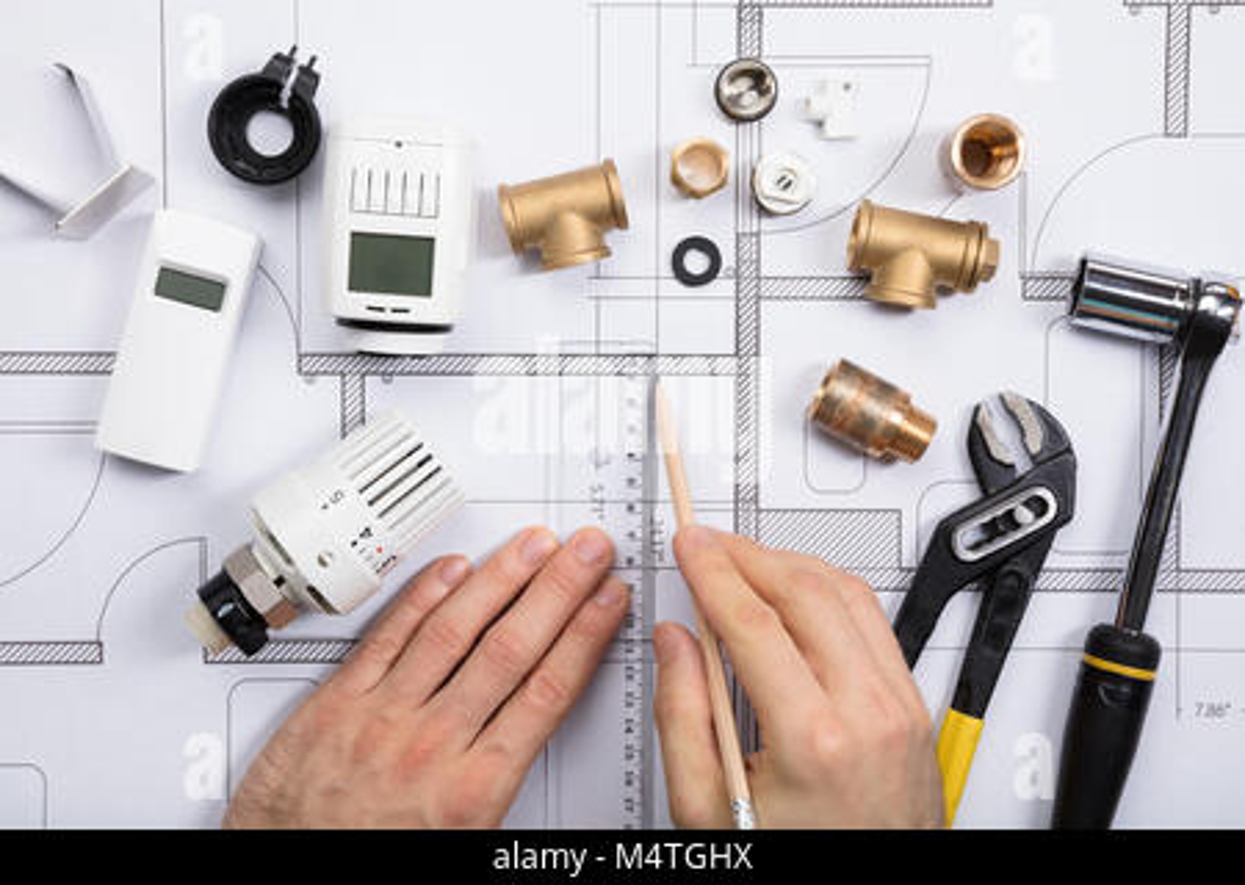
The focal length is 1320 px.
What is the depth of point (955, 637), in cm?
58.1
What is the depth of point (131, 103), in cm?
58.0
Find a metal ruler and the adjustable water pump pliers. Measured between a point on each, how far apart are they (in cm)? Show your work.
Metal ruler: at (634, 565), depth ≈ 58.1 cm
Adjustable water pump pliers: at (989, 565), depth ≈ 56.8 cm
Gap in the image plane ≈ 15.2 cm
Depth gap = 58.1 − 56.8 = 1.3 cm
Distance = √(gap in the image plane² + depth gap²) = √(15.2² + 1.3²) = 15.3 cm
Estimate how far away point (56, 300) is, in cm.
58.1
